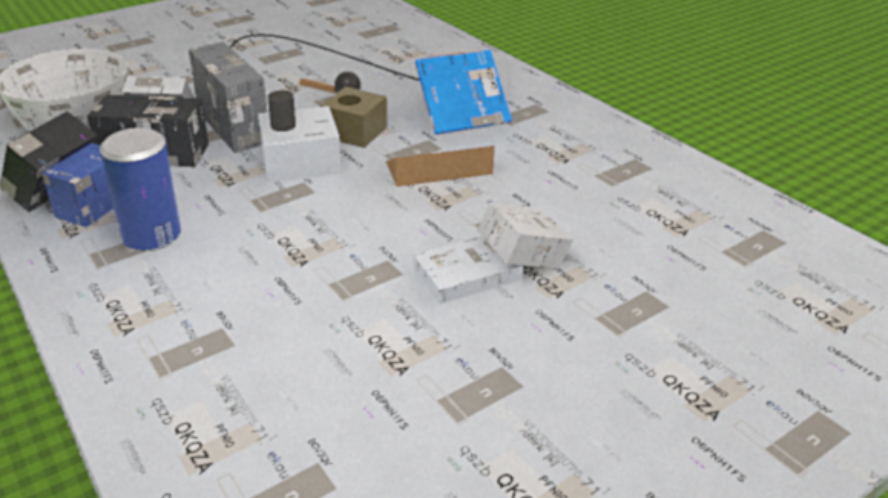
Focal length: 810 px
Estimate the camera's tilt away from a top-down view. 53°
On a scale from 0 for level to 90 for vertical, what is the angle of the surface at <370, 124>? 90°
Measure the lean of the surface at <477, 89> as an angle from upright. 50°
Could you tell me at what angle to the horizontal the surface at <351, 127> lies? 90°
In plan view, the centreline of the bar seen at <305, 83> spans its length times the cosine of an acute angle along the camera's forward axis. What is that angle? 65°
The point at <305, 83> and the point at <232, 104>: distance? 0.221m
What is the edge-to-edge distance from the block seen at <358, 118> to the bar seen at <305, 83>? 0.082m
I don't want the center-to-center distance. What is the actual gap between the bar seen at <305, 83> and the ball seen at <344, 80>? 0.008m
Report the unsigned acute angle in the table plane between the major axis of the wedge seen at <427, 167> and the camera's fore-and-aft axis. 73°
